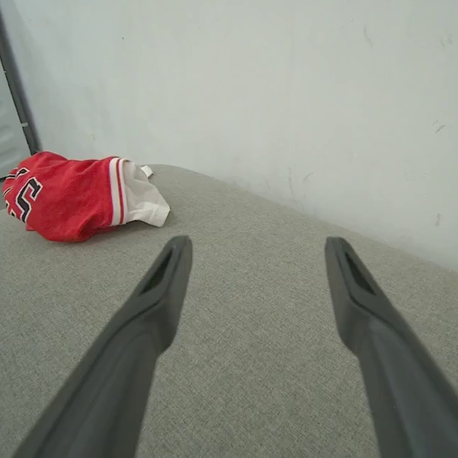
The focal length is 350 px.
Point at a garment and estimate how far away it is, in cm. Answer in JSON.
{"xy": [71, 197], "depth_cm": 40.2}
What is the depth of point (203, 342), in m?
0.28
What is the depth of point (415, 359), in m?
0.07
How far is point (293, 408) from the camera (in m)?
0.23
